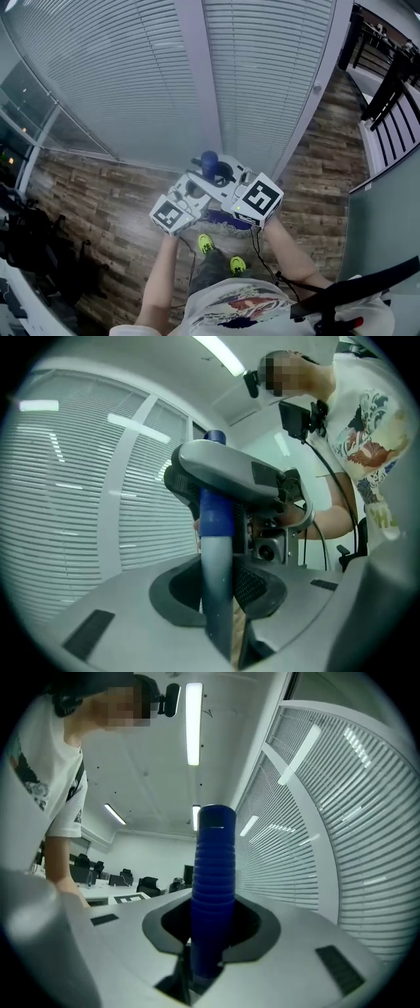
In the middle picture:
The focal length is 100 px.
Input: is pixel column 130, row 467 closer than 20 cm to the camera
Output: No
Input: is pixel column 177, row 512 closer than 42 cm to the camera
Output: No
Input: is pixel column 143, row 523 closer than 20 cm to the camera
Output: No
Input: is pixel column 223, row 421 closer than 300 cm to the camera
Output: Yes
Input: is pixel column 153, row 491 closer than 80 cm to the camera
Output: Yes
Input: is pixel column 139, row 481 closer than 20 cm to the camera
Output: No
